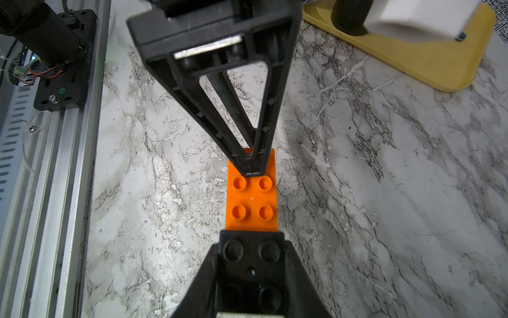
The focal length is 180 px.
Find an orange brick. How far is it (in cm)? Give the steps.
Position in the image: (251, 199)
Endpoints: (227, 190), (276, 190)
Apparent size = 276 − 227 = 49 px
Real size ≈ 3.1 cm
Distance from the camera = focal length × real size / apparent size = 180 × 3.1 / 49 = 11.4 cm
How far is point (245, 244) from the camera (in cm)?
8.7
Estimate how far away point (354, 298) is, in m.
0.198
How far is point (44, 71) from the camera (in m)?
0.275
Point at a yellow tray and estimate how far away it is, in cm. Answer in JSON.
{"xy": [443, 63], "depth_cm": 28.6}
